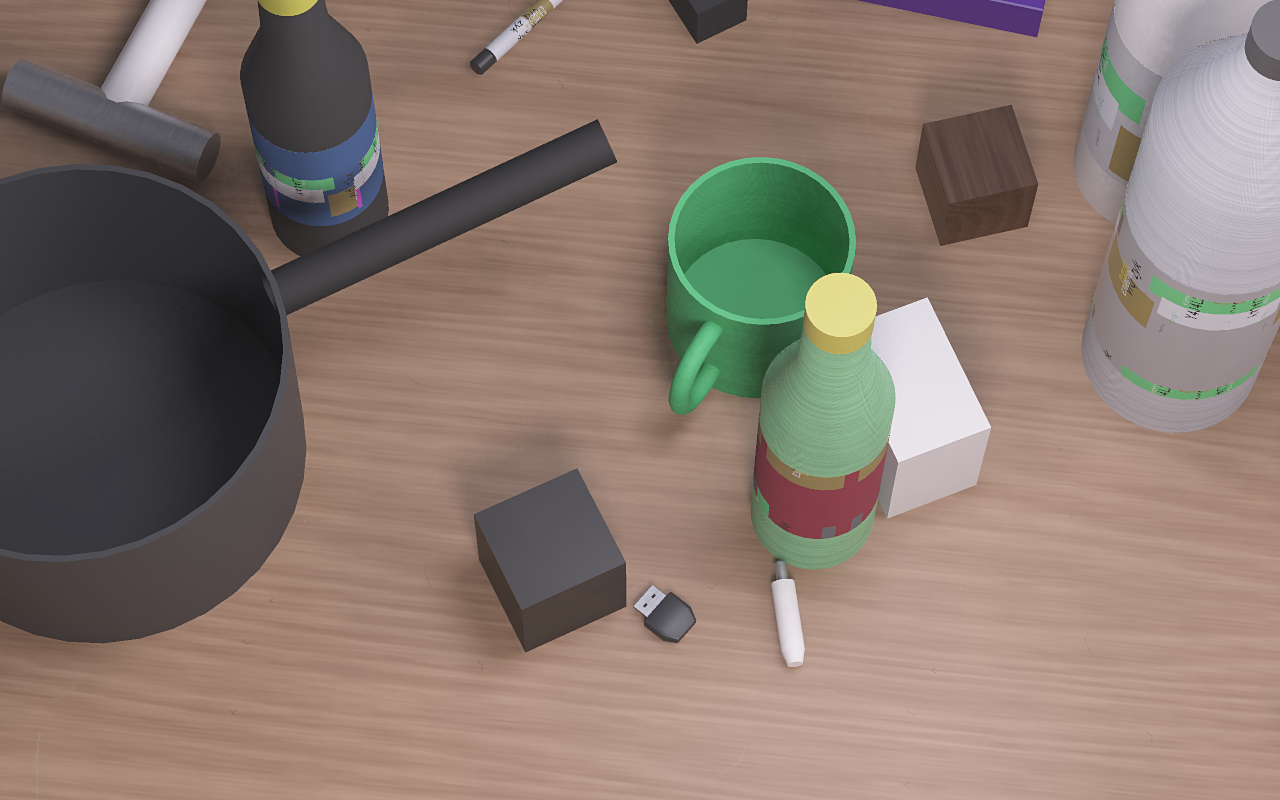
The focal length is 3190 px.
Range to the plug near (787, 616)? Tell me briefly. The plug near (787, 616) appears at a camera distance of 151 centimeters.
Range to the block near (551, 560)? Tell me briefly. The block near (551, 560) appears at a camera distance of 147 centimeters.
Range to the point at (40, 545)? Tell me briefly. The point at (40, 545) appears at a camera distance of 153 centimeters.
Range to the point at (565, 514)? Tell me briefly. The point at (565, 514) appears at a camera distance of 148 centimeters.
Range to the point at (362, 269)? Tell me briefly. The point at (362, 269) appears at a camera distance of 147 centimeters.
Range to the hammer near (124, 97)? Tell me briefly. The hammer near (124, 97) appears at a camera distance of 161 centimeters.
